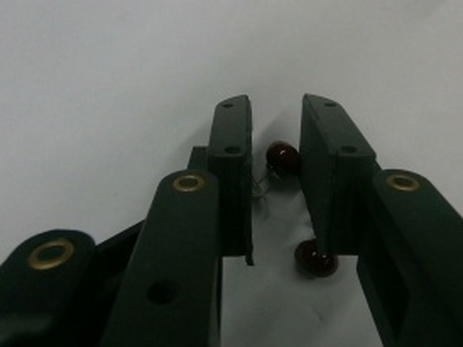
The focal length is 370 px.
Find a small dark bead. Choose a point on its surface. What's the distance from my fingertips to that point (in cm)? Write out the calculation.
Where the fingertips would meet: at (282, 150), depth ≈ 11.2 cm
Small dark bead: at (316, 264), depth ≈ 9.5 cm
Ahead = object depth - fingertip depth = 9.5 - 11.2 = -1.7 cm
Right of the fingertips ≈ 0.7 cm
Down from the fingertips ≈ 2.9 cm
Distance = √(ahead² + right² + down²) = √((-1.7)² + 0.7² + 2.9²) = 3.4 cm
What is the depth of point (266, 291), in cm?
10.2
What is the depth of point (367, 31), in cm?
12.5
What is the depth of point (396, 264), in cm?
6.2
